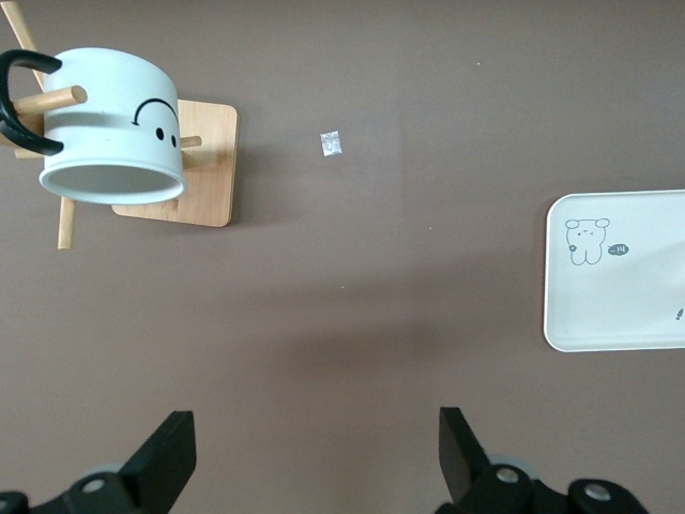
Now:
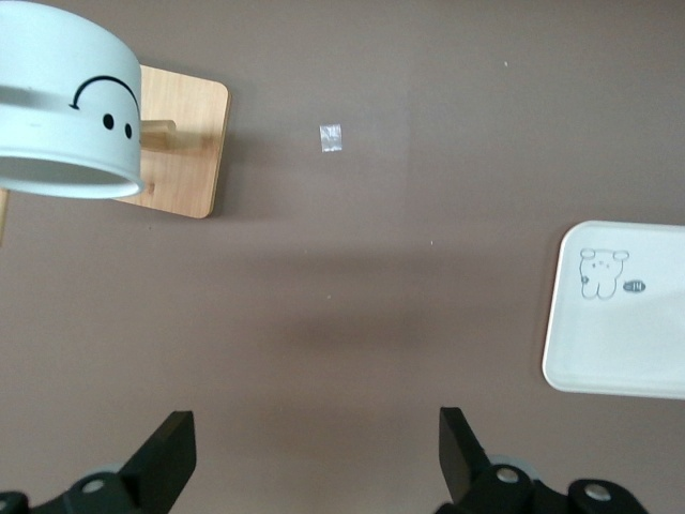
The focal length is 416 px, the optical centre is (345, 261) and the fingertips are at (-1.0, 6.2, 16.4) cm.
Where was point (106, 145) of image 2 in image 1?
[160, 152]
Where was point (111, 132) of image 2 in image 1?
[162, 142]
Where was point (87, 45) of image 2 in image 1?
[140, 76]
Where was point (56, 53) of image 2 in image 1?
[119, 84]
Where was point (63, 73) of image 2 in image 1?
[125, 98]
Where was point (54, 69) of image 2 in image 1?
[118, 96]
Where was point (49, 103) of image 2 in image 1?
[117, 122]
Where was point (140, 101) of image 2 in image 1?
[178, 119]
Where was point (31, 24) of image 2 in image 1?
[98, 63]
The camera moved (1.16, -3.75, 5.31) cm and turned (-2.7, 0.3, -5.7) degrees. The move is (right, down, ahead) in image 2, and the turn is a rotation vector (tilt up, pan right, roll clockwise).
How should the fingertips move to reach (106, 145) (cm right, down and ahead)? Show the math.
Same point in image 1: (160, 152)
Lens distortion: small
With the camera's turn undone = (160, 152) rotated by (2.7, -0.3, 5.7) degrees = (168, 112)
Parallax in x = 168 - 106 = 62 px
Pixels from centre = 168 - 345 = -177 px
Depth = (focal length * move right - pixels from centre * move ahead) / parallax = (416 * 1.16 - (-177) * 5.31) / 62 = (482.56 - (-939.87)) / 62 = 1422.43 / 62 = 22.9 cm
Right of the camera ~ -13.3 cm
Down from the camera ~ -6.5 cm
From the fingertips = (right, down, depth) - fingertips = (-13.3, -6.5, 22.9) - (-1.0, 6.2, 16.4) = (-12.3, -12.7, 6.5) cm
Would the fingertips close on that exact spot? no
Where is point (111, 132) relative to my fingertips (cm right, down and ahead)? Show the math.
Same point in image 1: (162, 142)
Lens distortion: small
With the camera's turn undone = (162, 142) rotated by (2.7, -0.3, 5.7) degrees = (170, 102)
Parallax in x = 170 - 111 = 59 px
Pixels from centre = 170 - 345 = -175 px
Depth = (focal length * move right - pixels from centre * move ahead) / parallax = (416 * 1.16 - (-175) * 5.31) / 59 = (482.56 - (-929.25)) / 59 = 1411.81 / 59 = 23.9 cm
Right of the camera ~ -13.6 cm
Down from the camera ~ -7.5 cm
From the fingertips = (right, down, depth) - fingertips = (-13.6, -7.5, 23.9) - (-1.0, 6.2, 16.4) = (-12.6, -13.7, 7.5) cm
Would the fingertips close on that exact spot? no
